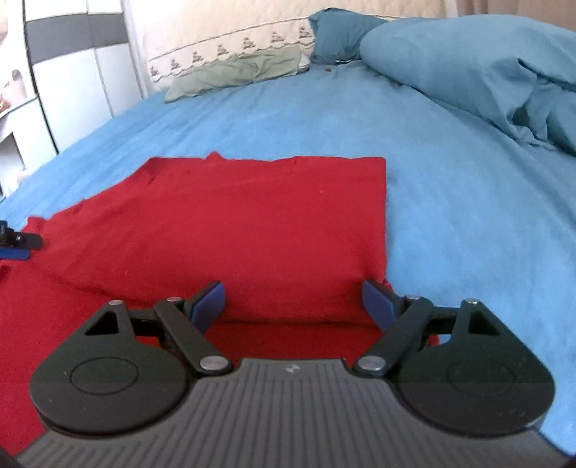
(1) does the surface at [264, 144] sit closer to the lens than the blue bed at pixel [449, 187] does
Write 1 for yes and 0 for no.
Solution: 0
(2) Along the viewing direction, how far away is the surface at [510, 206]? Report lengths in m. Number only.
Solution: 0.153
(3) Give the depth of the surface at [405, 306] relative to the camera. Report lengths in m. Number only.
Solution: 0.092
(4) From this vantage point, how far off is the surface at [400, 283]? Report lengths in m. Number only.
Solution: 0.141
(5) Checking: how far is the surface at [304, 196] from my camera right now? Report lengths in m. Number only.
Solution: 0.190
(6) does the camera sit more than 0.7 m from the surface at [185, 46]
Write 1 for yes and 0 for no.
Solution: 1
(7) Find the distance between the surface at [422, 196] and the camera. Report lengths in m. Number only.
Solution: 0.195
